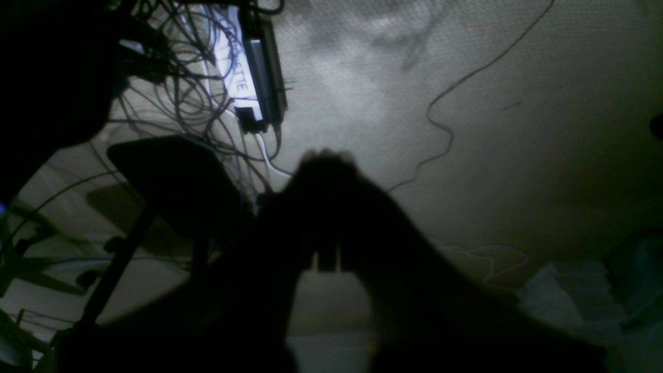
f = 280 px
- Depth estimate for pixel (507,52), please. Report lengths in cm.
- That's 25.3 cm.
- Depth estimate for pixel (659,52), please. Report lengths in cm.
- That's 25.1 cm.
- Find the distance between pixel (507,52) and pixel (659,52). Report lengths in cm.
- approx 14.1 cm
